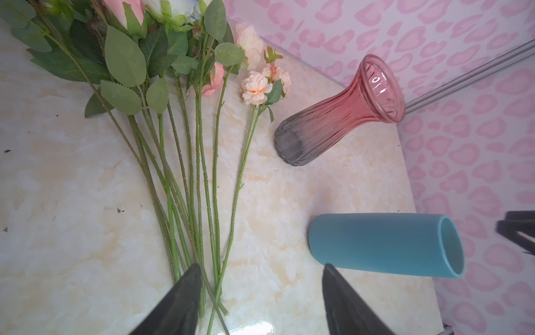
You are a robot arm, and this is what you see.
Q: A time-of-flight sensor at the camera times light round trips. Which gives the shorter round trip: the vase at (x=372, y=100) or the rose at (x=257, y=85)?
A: The vase
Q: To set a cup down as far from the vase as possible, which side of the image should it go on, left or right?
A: Left
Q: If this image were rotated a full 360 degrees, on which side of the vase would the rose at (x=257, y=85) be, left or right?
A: Left
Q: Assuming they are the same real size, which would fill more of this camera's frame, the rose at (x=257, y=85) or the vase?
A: The vase
